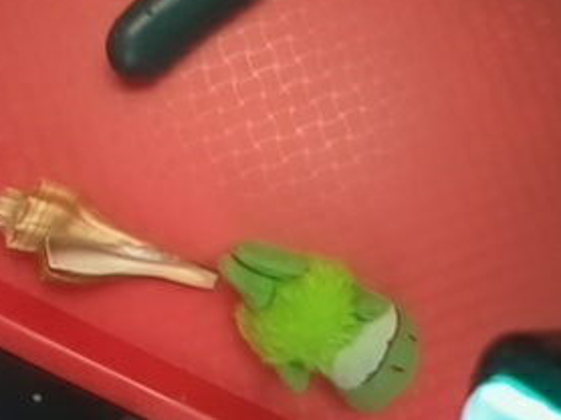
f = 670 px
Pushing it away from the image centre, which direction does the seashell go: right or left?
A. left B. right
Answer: A
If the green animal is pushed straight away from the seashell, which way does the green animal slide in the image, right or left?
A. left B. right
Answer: B
